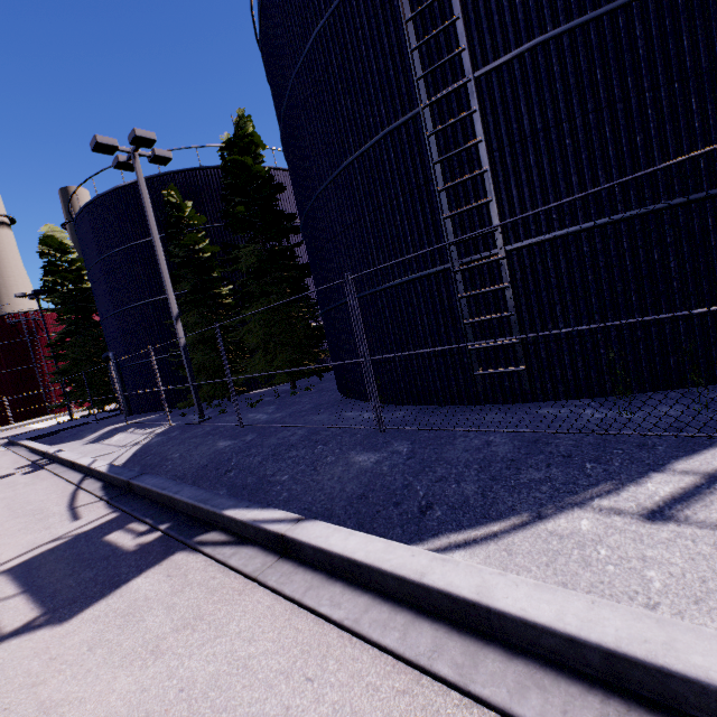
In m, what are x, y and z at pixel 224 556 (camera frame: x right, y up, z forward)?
(-1.48, -2.19, 3.96)

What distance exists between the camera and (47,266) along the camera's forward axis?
2634cm

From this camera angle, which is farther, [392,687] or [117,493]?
[117,493]

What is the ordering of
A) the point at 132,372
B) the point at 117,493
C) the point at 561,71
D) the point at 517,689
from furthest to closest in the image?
the point at 132,372 → the point at 117,493 → the point at 561,71 → the point at 517,689

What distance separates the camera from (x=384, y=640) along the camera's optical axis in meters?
2.47

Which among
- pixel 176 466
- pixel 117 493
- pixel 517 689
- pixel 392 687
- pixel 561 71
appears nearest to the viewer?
pixel 517 689

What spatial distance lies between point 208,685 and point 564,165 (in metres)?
7.93

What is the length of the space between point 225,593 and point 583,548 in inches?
131

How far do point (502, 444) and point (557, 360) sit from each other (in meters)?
2.37

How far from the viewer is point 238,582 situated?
357 cm

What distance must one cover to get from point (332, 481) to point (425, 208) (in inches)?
221

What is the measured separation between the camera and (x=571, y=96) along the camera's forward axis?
5828 mm

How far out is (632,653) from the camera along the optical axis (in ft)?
6.02

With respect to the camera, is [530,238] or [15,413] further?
[15,413]

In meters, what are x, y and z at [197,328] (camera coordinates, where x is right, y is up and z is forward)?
(-7.85, 1.45, 17.50)

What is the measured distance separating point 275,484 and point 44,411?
162 feet

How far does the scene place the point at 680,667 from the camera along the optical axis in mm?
1718

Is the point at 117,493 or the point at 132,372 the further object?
the point at 132,372

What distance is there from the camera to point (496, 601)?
2.32m

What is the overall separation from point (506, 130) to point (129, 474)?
9.83 metres

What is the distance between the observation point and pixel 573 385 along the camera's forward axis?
6504 mm

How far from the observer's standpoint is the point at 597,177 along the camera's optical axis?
5867 mm

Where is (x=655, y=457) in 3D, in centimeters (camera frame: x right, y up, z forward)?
(331, -110, 398)
